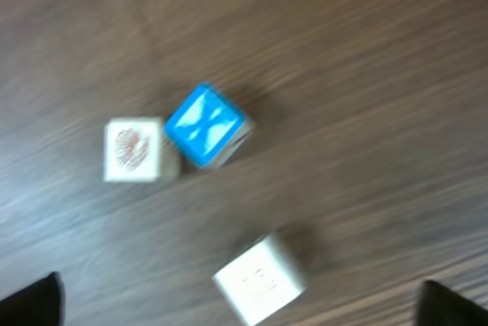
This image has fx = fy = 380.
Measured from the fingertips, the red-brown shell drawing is 11.7 centimetres away.
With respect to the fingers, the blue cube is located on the left.
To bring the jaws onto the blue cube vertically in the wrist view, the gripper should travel 1.0 centimetres up.
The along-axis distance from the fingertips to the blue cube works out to 10.1 centimetres.
